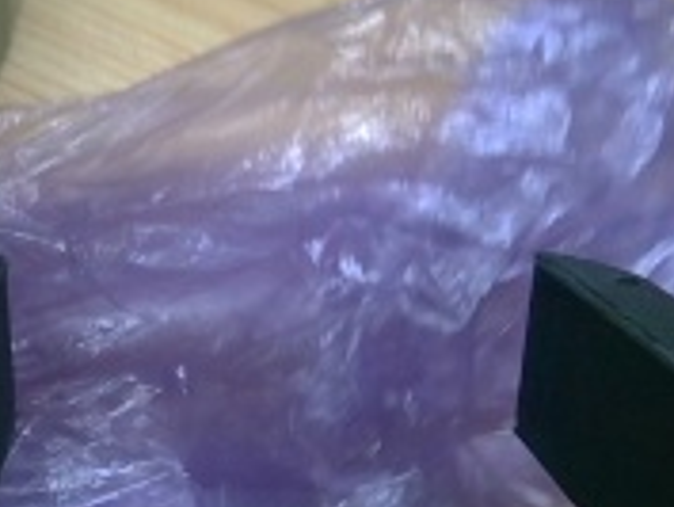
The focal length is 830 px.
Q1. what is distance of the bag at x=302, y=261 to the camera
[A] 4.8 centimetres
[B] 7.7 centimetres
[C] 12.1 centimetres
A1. C

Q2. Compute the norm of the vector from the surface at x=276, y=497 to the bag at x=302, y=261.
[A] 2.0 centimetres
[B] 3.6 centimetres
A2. B

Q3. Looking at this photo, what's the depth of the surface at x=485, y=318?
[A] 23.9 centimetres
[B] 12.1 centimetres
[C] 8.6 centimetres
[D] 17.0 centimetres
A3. B

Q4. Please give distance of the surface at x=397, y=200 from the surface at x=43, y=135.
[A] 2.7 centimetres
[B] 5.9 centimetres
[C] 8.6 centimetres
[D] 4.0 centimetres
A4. B

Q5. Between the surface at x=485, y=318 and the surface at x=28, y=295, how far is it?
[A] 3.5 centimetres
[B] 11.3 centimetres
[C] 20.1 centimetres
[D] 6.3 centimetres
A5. D

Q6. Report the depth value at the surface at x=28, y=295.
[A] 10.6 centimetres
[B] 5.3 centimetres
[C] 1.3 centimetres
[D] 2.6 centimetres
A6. A

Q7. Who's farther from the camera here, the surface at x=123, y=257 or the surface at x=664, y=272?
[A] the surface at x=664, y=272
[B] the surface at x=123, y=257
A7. A

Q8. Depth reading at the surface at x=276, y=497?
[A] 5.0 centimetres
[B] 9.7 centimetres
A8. B

